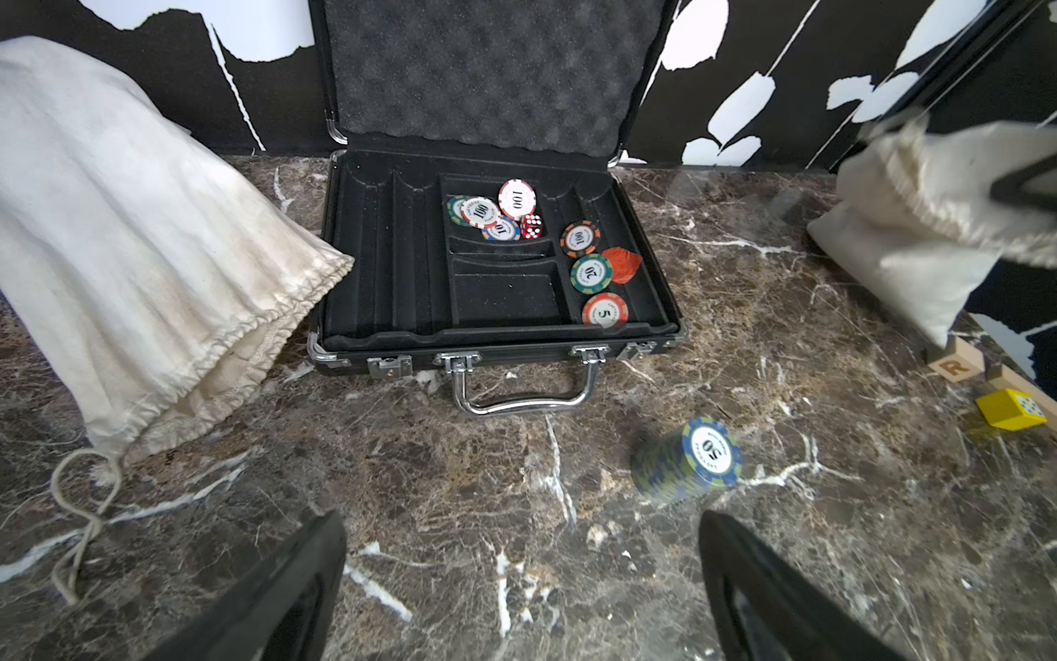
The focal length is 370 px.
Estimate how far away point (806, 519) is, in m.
0.290
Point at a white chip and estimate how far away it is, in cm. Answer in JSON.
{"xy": [515, 194], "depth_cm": 38.2}
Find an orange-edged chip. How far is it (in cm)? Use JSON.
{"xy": [625, 263], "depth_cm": 37.6}
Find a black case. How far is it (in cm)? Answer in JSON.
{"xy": [475, 95], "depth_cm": 34.4}
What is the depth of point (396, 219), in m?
0.334
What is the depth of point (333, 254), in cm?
26.5
